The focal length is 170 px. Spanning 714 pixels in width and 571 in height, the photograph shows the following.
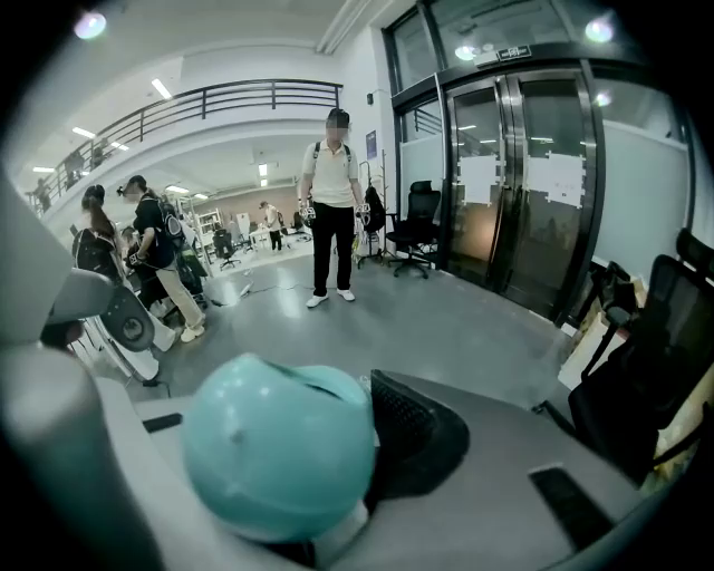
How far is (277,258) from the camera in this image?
10.914ft

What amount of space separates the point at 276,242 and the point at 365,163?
3232 millimetres

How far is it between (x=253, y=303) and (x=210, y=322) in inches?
20.13

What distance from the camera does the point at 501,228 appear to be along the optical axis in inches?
58.13

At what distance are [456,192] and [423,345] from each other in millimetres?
1935

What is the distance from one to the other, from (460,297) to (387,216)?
1615mm

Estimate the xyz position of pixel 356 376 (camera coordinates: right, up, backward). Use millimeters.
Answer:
(-7, -554, -946)

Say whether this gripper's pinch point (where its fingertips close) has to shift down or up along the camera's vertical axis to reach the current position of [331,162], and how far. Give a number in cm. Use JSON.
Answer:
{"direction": "up", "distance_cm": 103.8}

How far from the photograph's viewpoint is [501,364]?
0.879 m

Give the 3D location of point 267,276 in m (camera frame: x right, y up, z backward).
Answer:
(-1.413, 0.140, -2.451)

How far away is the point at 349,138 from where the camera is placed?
2738mm

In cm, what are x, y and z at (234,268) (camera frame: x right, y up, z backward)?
(-248.7, 34.0, -297.4)

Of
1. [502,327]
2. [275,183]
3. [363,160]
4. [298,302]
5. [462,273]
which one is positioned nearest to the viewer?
[502,327]

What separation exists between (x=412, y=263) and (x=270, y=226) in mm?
3593

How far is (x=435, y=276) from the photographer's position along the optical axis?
2.157 m

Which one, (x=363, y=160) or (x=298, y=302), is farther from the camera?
(x=363, y=160)

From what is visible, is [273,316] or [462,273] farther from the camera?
[462,273]

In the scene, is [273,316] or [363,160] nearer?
[273,316]

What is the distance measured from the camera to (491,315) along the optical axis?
4.397 feet

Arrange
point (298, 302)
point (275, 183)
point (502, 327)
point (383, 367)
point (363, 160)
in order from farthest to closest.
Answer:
point (275, 183)
point (363, 160)
point (298, 302)
point (502, 327)
point (383, 367)

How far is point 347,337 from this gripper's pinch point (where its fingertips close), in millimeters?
1195

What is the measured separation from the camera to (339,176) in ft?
4.077

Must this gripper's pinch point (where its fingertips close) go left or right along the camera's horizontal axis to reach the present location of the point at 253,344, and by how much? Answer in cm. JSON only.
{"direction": "left", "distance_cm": 82.1}

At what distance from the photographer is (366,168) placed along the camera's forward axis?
2.095 m

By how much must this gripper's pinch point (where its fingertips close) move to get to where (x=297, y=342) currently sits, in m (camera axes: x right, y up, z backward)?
(-0.451, -0.388, -1.098)

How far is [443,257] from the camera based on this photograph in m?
2.240

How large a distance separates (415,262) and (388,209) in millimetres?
1001
